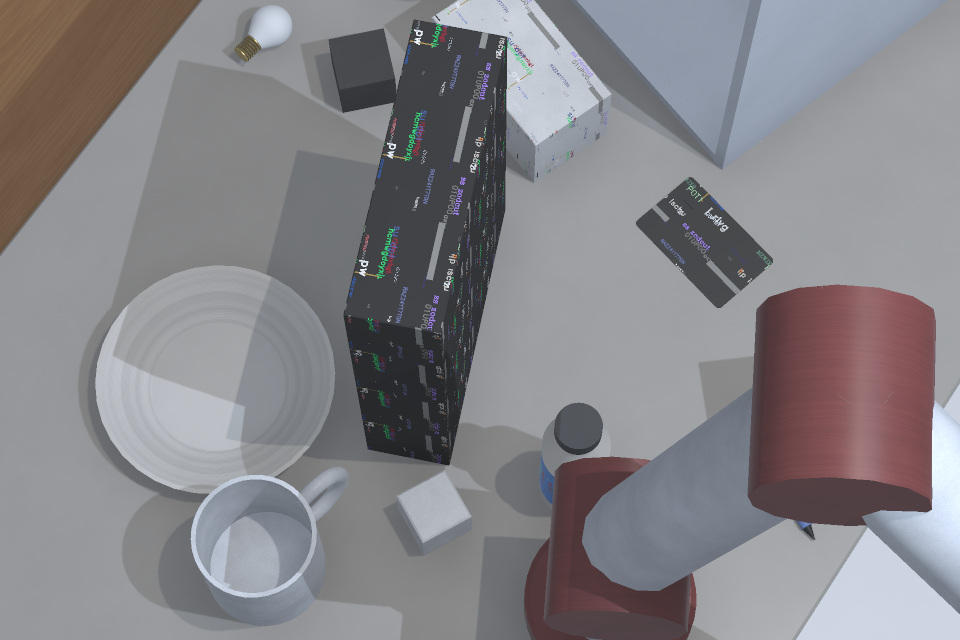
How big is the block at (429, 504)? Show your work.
Physical size ≈ 4.4 cm
Edge pixels: (418, 484), (450, 540)
Apparent size = √((450 - 418)² + (540 - 484)²) = 64 px
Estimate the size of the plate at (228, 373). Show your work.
Physical size ≈ 16.1 cm
Edge pixels: (98, 407), (330, 347)
Apparent size = √((330 - 98)² + (407 - 347)²) = 240 px
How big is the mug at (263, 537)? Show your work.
Physical size ≈ 8.5 cm
Edge pixels: (193, 520), (323, 552)
Apparent size = √((323 - 193)² + (552 - 520)²) = 134 px
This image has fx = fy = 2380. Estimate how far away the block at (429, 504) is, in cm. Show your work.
Depth = focal length · physical size / apparent size = 2380 · 4.4 / 64 = 163.6 cm
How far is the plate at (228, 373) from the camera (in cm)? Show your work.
Depth = focal length · physical size / apparent size = 2380 · 16.1 / 240 = 159.7 cm
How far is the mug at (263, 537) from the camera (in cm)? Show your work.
Depth = focal length · physical size / apparent size = 2380 · 8.5 / 134 = 151.0 cm
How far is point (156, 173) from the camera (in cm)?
167.9
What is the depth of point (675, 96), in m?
1.686
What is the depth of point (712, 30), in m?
1.703
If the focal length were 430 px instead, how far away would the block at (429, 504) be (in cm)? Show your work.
Depth = focal length · physical size / apparent size = 430 · 4.4 / 64 = 29.6 cm
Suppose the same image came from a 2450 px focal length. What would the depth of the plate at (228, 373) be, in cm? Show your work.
Depth = focal length · physical size / apparent size = 2450 · 16.1 / 240 = 164.4 cm
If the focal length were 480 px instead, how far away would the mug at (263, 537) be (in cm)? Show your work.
Depth = focal length · physical size / apparent size = 480 · 8.5 / 134 = 30.4 cm
